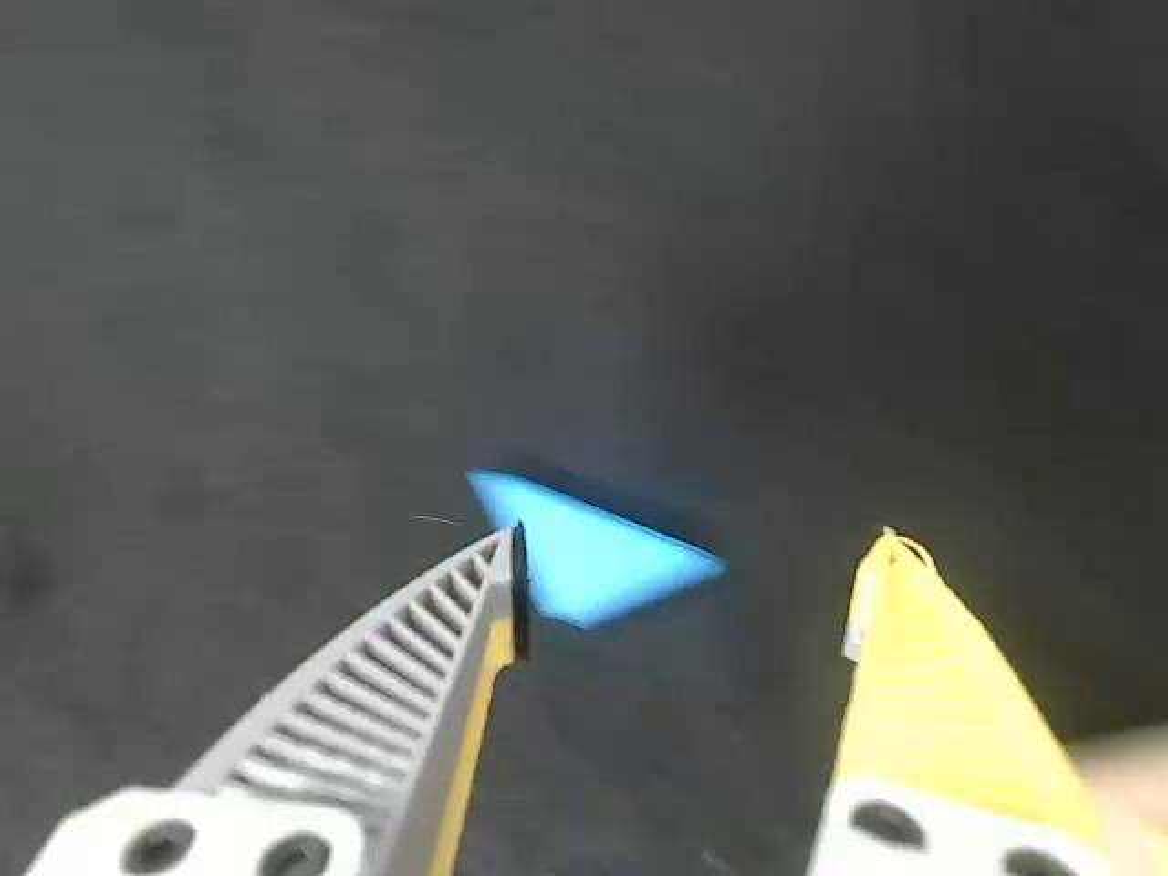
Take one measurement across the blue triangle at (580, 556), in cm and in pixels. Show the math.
True span ~ 2.4 cm
Edges: (556, 619), (601, 507)
Span in pixels = sqrt((601 - 556)**2 + (619 - 507)**2) = 121 px
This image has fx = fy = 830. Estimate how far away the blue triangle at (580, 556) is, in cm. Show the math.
Distance = focal length * true span / span in pixels = 830 * 2.4 / 121 = 16.5 cm
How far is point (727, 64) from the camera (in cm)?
16.0
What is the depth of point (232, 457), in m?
0.188
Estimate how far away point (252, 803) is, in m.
0.074
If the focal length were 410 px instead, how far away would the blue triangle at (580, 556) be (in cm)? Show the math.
Distance = focal length * true span / span in pixels = 410 * 2.4 / 121 = 8.1 cm
